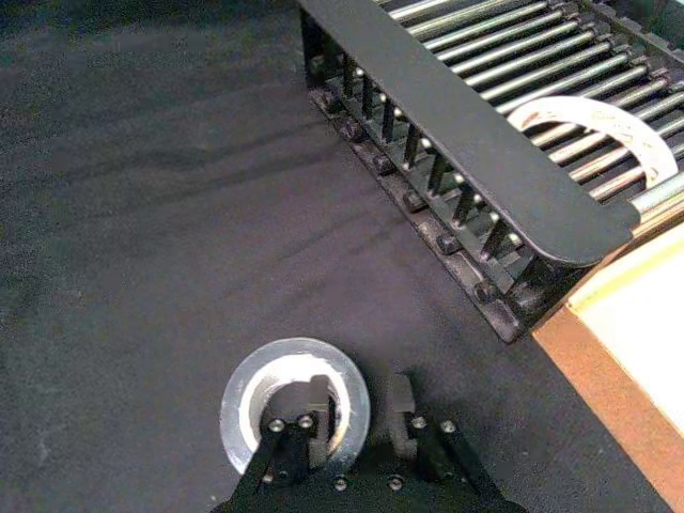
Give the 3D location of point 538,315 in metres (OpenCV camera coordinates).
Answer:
(0.081, 0.022, 0.174)

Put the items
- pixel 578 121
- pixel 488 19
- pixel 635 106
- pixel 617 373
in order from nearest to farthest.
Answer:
pixel 617 373, pixel 578 121, pixel 635 106, pixel 488 19

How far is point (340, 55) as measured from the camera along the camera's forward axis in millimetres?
266

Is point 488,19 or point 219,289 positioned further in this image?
point 488,19

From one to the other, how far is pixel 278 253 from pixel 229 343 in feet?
0.181

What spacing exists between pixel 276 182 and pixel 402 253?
9.0 centimetres

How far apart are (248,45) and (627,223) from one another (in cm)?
30.3

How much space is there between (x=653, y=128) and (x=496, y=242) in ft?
0.535

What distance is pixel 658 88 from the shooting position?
0.275 m

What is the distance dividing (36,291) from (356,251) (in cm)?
17.3

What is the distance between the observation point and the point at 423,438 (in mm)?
152

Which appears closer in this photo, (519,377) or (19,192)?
(519,377)

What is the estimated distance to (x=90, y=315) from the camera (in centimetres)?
21.6

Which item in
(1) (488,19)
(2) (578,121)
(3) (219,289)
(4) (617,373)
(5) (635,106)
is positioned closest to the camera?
(4) (617,373)

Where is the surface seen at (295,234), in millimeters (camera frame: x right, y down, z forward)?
(-28, -16, 237)

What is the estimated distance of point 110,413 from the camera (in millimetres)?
190

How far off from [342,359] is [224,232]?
0.348ft

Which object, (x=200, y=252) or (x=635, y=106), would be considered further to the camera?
(x=635, y=106)

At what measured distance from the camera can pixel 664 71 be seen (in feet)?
0.924

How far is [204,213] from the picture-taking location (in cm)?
24.7

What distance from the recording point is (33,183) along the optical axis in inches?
10.37

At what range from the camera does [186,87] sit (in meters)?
0.308

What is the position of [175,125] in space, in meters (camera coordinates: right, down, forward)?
(-0.115, -0.094, 0.286)
